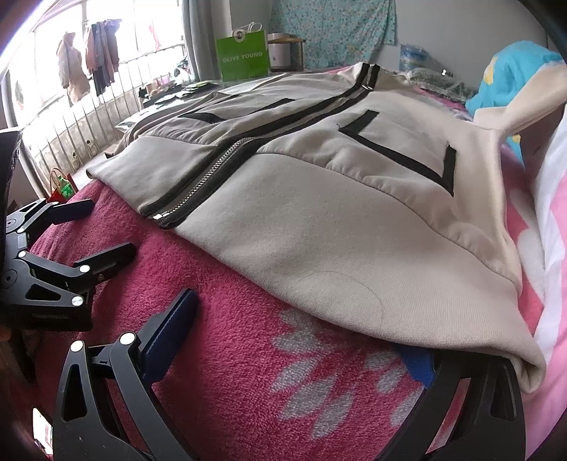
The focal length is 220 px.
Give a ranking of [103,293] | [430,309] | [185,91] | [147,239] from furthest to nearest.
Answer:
[185,91] > [147,239] > [103,293] > [430,309]

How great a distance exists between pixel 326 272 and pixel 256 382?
48mm

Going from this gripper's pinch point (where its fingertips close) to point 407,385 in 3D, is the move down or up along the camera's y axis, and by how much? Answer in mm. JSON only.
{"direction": "down", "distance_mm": 20}

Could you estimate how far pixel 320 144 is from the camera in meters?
0.131

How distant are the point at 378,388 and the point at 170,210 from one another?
0.128 metres

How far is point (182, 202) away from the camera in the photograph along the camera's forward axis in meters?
0.111

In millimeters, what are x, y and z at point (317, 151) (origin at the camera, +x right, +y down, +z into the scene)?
(18, -49, 125)

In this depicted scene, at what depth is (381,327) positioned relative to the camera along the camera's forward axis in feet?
0.211

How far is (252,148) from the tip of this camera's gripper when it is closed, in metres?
0.095

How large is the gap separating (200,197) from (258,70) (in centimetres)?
79.4

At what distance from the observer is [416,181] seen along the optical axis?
10.4 centimetres

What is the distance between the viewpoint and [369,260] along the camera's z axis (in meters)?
0.083

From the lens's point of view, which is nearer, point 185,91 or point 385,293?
point 385,293

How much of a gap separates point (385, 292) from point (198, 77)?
209.2 centimetres

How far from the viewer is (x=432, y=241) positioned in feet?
0.288

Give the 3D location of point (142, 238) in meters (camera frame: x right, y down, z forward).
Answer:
(-0.089, 0.003, 0.114)

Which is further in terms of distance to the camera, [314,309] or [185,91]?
[185,91]

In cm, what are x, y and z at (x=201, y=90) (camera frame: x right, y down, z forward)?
(-29.2, -48.8, 59.1)

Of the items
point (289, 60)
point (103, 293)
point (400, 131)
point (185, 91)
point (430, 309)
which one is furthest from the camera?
point (289, 60)

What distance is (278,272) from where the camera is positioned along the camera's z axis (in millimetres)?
80

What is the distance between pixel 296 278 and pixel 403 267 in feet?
0.143

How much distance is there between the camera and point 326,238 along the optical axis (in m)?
0.089

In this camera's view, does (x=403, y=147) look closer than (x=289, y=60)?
Yes

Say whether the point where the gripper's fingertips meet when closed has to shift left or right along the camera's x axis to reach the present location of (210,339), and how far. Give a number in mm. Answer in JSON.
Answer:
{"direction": "left", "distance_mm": 31}

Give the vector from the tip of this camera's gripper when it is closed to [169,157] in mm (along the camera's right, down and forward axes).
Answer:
(-94, -97, 18)

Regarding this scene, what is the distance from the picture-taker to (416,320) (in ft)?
0.205

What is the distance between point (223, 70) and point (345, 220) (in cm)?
88.4
